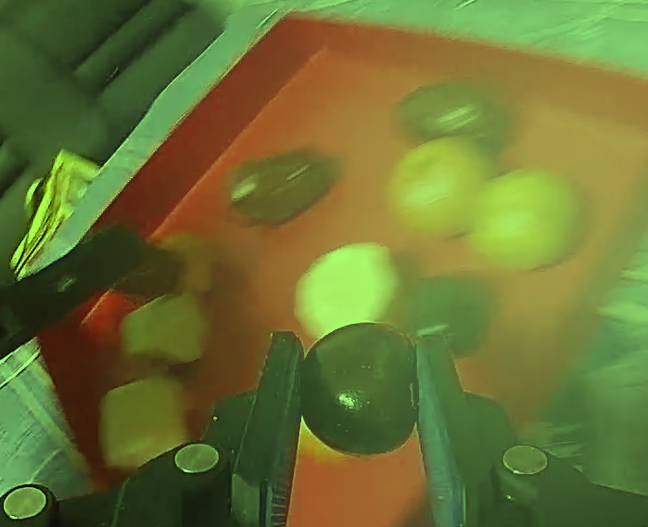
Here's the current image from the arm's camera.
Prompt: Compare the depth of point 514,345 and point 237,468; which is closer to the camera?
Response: point 237,468

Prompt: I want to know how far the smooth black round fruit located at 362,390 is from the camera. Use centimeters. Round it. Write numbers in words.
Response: eleven centimetres

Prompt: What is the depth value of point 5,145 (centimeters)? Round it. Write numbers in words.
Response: one hundred two centimetres

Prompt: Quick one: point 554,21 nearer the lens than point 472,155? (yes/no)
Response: no

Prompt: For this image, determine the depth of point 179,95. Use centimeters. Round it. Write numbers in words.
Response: thirty-eight centimetres

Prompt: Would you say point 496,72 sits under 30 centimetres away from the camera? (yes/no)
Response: yes

